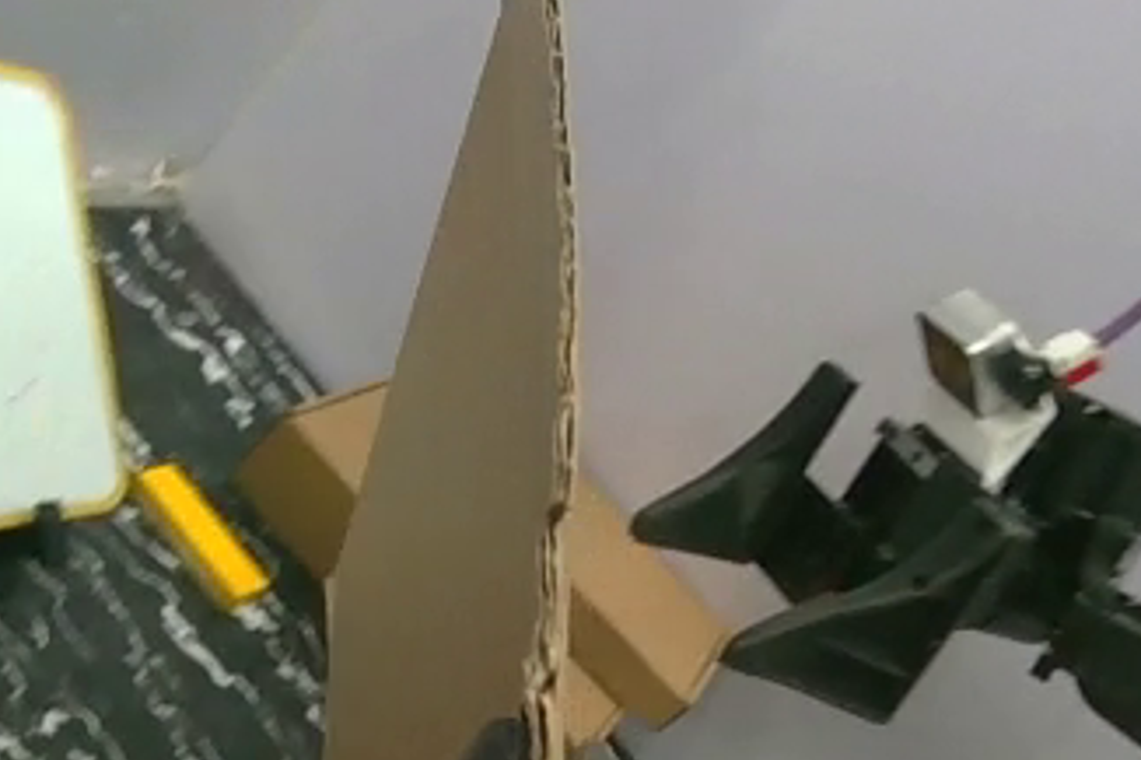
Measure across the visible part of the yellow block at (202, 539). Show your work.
True size ≈ 8.9 cm
Opposite edges: (147, 471), (251, 599)
Apparent size = √((251 − 147)² + (599 − 471)²) = 165 px
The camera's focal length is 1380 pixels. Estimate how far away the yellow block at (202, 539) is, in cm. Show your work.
Depth = focal length × true size ÷ apparent size = 1380 × 8.9 ÷ 165 = 74.4 cm
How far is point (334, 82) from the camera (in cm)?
97.8
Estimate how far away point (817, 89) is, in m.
0.85
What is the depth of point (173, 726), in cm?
65.2
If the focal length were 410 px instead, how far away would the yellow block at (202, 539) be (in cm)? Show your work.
Depth = focal length × true size ÷ apparent size = 410 × 8.9 ÷ 165 = 22.1 cm
